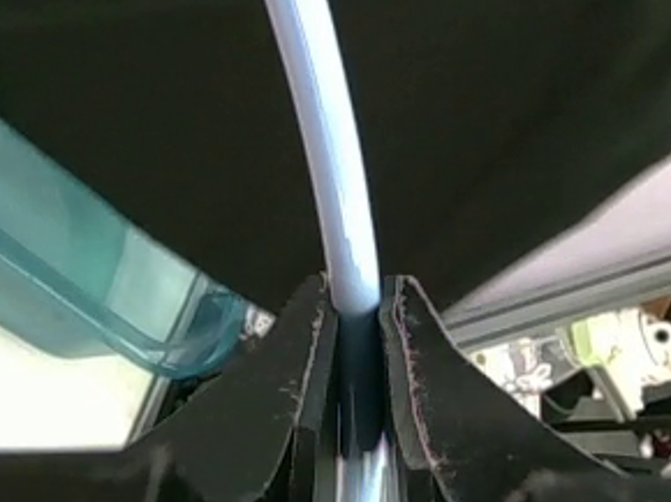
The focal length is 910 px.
[request] When you look at this picture and think about how far things are from the camera, which would you say is nearer, the spot at pixel [292, 271] or the spot at pixel [625, 123]?
[reply] The spot at pixel [625, 123], it seems.
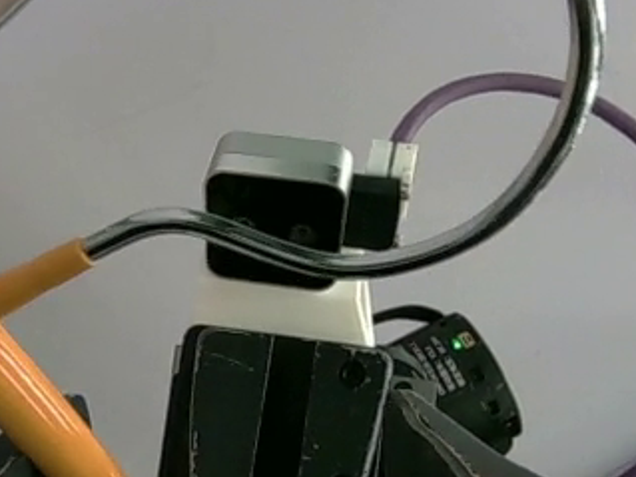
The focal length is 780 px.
[request] When you look at this picture and think about how far things are from the camera, which would you say is nearer, the spot at pixel [216, 172] or the spot at pixel [16, 30]?
[reply] The spot at pixel [216, 172], it seems.
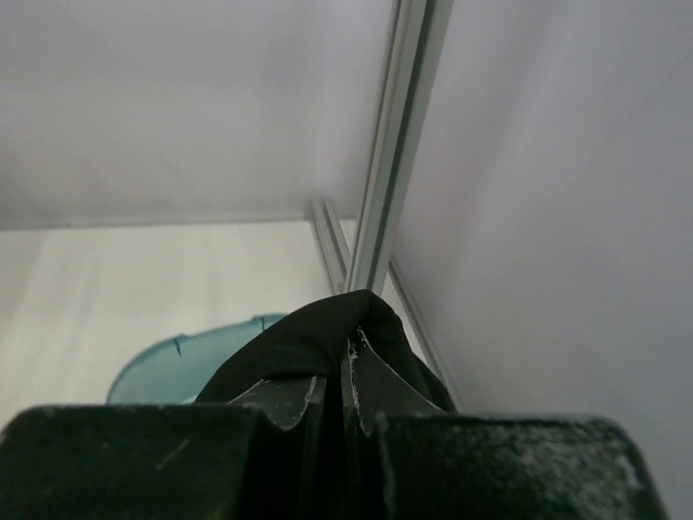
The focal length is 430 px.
[request] When you look at this picture and think about how far things are from the camera, which would you say is nearer, the spot at pixel [246, 285] or the spot at pixel [570, 332]?
[reply] The spot at pixel [570, 332], it seems.
